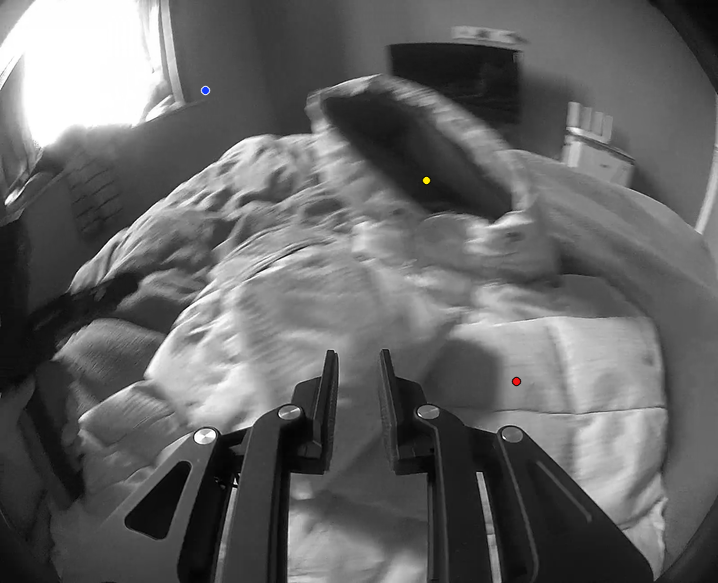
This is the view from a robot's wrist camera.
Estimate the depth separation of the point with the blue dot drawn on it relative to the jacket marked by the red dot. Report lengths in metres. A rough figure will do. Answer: 1.01 m.
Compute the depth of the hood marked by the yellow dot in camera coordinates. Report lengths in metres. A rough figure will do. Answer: 0.32 m.
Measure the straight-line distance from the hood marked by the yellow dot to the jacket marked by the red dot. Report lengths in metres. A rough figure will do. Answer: 0.25 m.
